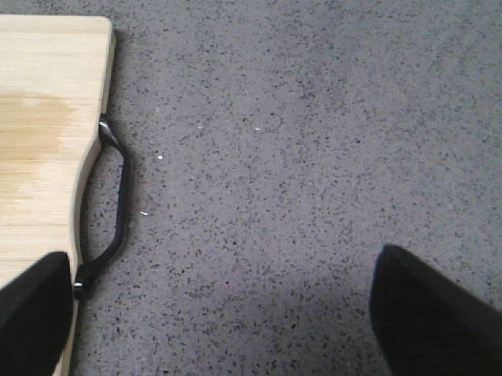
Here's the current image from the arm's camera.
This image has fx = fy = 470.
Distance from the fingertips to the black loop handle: 15 cm.
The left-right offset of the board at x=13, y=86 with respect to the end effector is 14 cm to the left.
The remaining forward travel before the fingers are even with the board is 20 cm.
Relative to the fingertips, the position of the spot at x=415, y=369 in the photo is lower.
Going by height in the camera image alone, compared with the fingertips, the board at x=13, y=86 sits higher.
